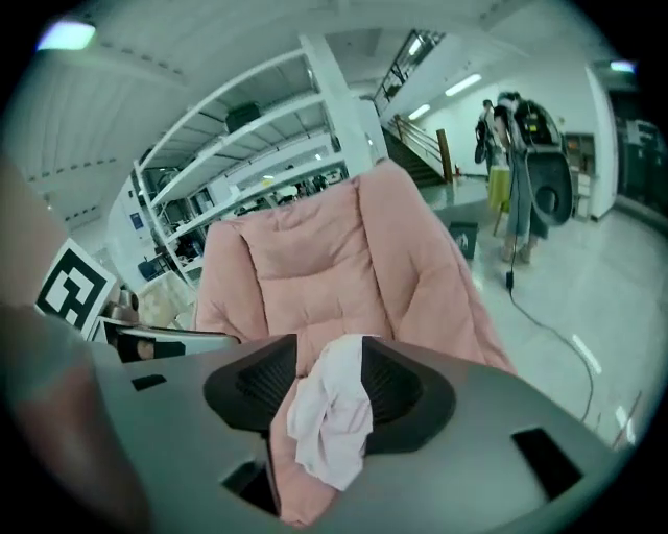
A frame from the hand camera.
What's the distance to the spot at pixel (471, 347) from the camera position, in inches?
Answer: 6.8 inches
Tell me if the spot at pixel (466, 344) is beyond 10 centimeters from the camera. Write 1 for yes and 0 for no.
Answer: 1
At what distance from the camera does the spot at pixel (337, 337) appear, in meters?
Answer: 0.386 meters
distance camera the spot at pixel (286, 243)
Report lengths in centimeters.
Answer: 40.6 centimeters
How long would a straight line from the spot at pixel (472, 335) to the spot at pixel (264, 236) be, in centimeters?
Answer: 49.9 centimeters
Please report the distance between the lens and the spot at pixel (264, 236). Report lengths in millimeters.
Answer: 415 millimeters
